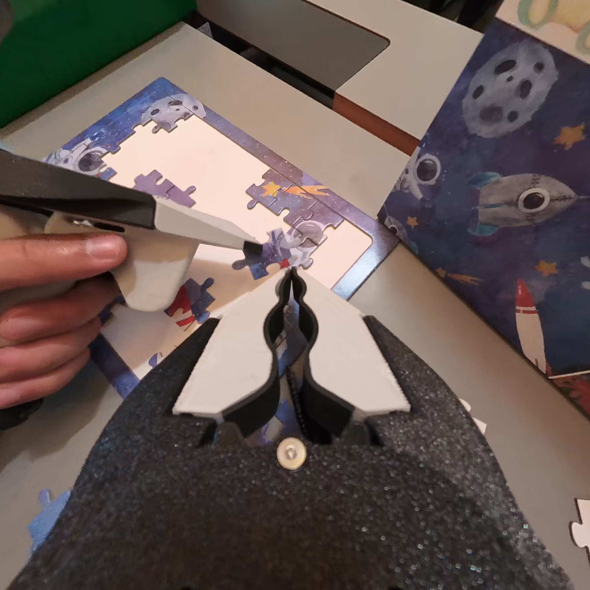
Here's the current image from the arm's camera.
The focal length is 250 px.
real distance the puzzle tray @ (360, 255) to the puzzle box @ (498, 191): 0.084 metres
the puzzle tray @ (360, 255) depth (from camera): 0.187 metres
the spot at (264, 273)/the puzzle box @ (498, 191) closer to camera: The puzzle box @ (498, 191)
distance from the spot at (315, 95) to the spot at (264, 273): 0.202 metres
farther one between the spot at (315, 95) and the spot at (1, 278): The spot at (315, 95)
the spot at (183, 174) camera distance: 0.222 metres
camera range to the spot at (188, 49): 0.277 metres
